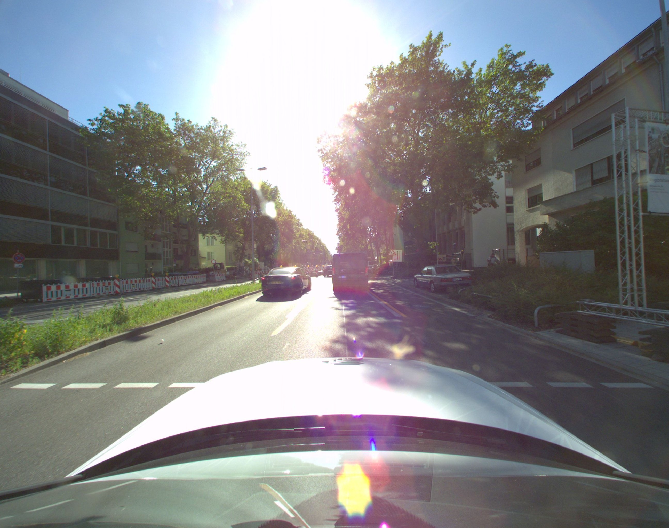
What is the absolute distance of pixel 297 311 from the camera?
8.25 metres

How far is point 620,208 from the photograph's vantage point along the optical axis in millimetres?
4343

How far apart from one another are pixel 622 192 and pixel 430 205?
1578 centimetres

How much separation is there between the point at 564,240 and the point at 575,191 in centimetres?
562

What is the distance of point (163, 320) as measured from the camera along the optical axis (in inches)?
266

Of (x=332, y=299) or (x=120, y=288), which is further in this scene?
(x=120, y=288)

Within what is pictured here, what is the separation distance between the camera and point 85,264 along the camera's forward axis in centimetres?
2742

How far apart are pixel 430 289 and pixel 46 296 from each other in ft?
71.5

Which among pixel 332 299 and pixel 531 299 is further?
pixel 332 299

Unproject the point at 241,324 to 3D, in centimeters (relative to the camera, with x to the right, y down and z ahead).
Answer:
(-259, 163, 662)

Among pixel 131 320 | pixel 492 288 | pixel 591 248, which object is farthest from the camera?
pixel 591 248

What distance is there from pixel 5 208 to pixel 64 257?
5772mm

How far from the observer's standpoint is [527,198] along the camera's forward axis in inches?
869

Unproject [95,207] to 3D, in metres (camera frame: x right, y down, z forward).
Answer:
(-27.33, -6.03, 28.02)

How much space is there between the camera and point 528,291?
6.90 metres

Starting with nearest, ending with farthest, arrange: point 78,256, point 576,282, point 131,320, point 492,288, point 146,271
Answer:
1. point 131,320
2. point 576,282
3. point 492,288
4. point 78,256
5. point 146,271

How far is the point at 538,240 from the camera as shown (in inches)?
609

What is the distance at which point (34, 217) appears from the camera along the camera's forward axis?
73.7 feet

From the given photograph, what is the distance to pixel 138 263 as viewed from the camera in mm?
34528

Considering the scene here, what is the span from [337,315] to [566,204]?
19.1m

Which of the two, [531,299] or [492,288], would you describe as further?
[492,288]

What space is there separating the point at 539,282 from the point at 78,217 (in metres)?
38.9

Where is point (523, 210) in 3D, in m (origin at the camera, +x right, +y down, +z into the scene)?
(16.66, -4.66, 22.63)
